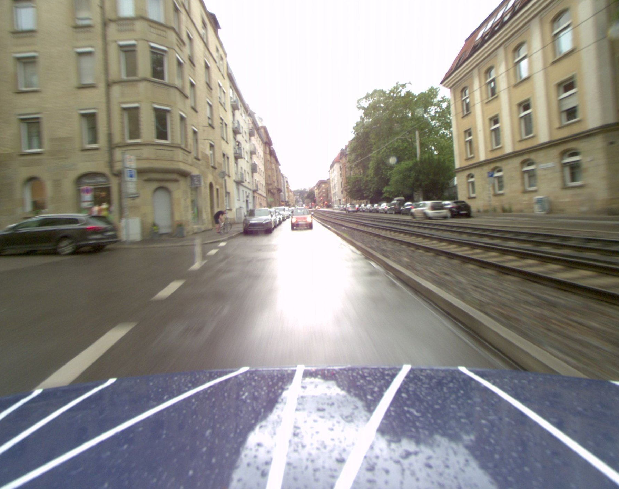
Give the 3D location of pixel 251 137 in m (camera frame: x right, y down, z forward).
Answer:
(-8.57, -15.75, 44.18)

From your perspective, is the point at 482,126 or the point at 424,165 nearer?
the point at 482,126

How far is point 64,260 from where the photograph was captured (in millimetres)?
10690

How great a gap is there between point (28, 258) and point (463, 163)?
32.9 metres

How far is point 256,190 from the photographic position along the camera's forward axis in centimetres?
4529

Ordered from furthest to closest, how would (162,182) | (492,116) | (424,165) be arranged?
(424,165) > (492,116) > (162,182)

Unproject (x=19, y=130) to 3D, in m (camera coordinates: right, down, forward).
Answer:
(-15.18, -5.98, 15.42)

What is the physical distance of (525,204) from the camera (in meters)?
23.1

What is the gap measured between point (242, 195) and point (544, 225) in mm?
28339

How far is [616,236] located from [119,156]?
63.9 ft

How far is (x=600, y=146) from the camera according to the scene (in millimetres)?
16917

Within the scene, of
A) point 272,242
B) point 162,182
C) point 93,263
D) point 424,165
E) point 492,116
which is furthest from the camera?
point 424,165

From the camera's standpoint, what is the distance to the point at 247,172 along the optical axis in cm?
3904

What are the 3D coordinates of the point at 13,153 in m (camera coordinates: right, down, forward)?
(-15.39, -4.75, 15.43)

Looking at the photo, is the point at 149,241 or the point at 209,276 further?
the point at 149,241

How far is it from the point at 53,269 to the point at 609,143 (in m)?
25.2

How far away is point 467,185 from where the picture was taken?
30.7 m

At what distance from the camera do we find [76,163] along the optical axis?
50.6 ft

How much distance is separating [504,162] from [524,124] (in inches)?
126

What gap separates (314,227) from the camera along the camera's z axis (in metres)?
18.6

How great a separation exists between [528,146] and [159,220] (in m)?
24.6

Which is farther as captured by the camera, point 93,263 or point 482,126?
point 482,126

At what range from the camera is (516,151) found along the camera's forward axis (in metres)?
23.3
